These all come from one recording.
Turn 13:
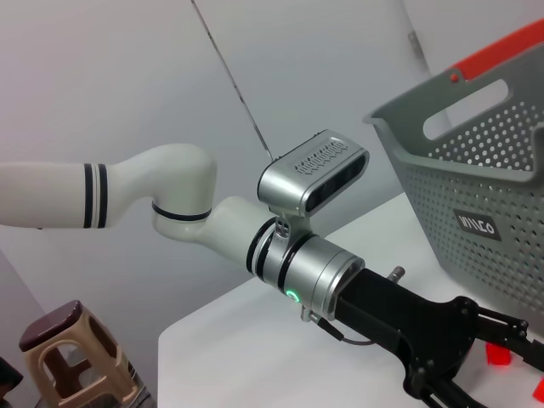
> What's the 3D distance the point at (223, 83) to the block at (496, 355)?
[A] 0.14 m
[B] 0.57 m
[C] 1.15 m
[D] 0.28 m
B
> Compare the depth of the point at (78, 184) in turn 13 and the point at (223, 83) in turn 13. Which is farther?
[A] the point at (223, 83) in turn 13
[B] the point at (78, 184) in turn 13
A
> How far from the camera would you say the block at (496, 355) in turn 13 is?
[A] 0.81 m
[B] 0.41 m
B
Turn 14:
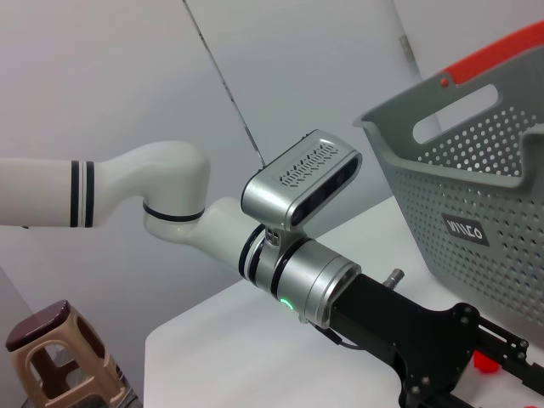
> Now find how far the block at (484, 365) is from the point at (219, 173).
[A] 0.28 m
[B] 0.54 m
B
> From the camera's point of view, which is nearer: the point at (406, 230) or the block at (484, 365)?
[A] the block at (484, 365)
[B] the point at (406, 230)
A
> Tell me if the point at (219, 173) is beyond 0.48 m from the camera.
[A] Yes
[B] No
A
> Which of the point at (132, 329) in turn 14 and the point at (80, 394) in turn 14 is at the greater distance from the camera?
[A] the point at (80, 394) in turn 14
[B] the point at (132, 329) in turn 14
A
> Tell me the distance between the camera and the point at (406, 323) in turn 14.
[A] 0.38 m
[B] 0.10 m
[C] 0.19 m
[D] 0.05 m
A
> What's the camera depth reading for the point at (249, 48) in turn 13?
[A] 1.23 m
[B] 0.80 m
B
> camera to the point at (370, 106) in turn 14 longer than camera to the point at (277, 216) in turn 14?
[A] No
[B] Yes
B
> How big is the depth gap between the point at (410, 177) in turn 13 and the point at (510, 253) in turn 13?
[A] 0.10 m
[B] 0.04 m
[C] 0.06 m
A
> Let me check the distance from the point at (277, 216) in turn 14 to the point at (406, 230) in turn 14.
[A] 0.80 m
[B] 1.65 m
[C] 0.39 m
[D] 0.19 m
C
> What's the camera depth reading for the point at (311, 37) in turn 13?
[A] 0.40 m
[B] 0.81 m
B
